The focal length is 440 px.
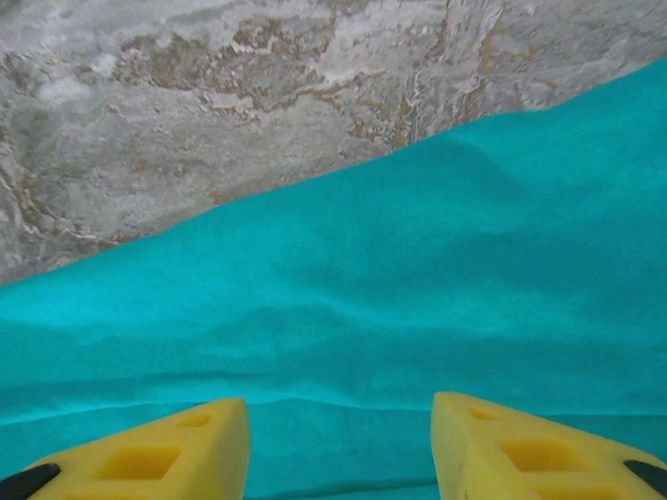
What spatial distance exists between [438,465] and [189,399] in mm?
126

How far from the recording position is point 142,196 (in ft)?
0.697

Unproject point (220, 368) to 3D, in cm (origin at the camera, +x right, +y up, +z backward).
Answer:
(-4.6, -4.9, -18.1)

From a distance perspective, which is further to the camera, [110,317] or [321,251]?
[110,317]

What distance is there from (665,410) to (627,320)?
0.027m

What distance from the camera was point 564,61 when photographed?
0.153 meters

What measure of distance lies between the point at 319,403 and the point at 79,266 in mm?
125

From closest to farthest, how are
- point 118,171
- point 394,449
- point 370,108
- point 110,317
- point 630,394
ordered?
point 630,394
point 394,449
point 370,108
point 110,317
point 118,171

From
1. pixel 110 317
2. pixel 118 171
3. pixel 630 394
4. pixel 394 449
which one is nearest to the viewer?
pixel 630 394

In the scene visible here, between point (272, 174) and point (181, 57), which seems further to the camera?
point (181, 57)

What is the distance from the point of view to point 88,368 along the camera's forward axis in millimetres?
205

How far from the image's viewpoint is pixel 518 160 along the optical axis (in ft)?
0.480

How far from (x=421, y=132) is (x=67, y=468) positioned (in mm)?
148

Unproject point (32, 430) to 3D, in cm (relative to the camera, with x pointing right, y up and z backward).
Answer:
(-14.8, -8.9, -21.5)

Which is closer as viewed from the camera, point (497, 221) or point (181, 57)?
point (497, 221)

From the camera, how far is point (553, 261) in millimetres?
141

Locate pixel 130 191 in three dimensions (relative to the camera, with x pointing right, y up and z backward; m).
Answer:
(-0.099, 0.028, -0.215)

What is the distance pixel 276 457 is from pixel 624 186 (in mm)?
154

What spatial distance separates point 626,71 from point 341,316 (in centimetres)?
12.8

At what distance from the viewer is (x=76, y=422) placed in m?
0.207

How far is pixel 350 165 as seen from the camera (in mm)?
177

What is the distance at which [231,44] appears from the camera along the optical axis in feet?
0.668

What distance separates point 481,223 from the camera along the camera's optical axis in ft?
0.493
